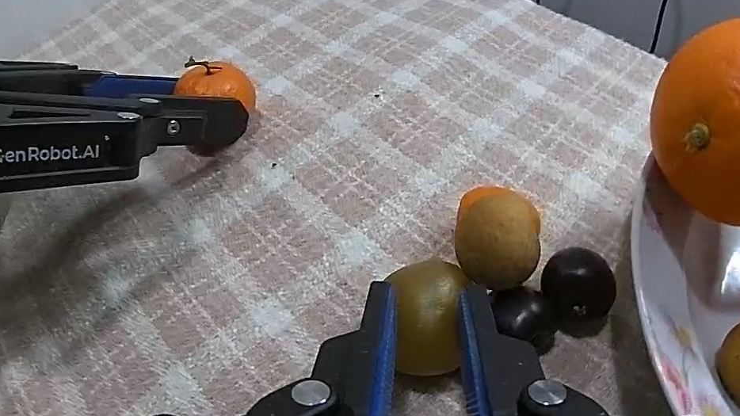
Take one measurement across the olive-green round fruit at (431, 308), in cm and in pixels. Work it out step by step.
True span ≈ 3.3 cm
Endpoints: (426, 261), (438, 374)
Span in the image = √((438 − 426)² + (374 − 261)²) = 114 px
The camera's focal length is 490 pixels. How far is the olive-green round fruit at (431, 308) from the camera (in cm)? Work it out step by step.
Depth = focal length × true span / span in the image = 490 × 3.3 / 114 = 14.2 cm
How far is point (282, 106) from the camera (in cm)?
22.0
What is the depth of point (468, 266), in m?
0.139
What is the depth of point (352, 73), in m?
0.235
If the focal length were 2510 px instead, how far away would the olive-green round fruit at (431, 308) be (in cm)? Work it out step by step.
Depth = focal length × true span / span in the image = 2510 × 3.3 / 114 = 72.7 cm
